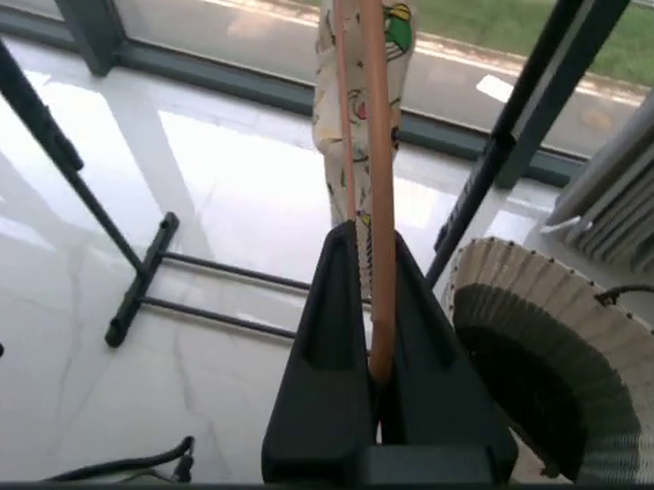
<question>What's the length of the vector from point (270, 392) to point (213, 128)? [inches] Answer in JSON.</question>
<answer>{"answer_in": 31.8}</answer>
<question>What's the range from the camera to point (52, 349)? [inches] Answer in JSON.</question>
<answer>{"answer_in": 40.0}</answer>
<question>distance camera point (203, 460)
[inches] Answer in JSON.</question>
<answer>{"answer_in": 37.2}</answer>
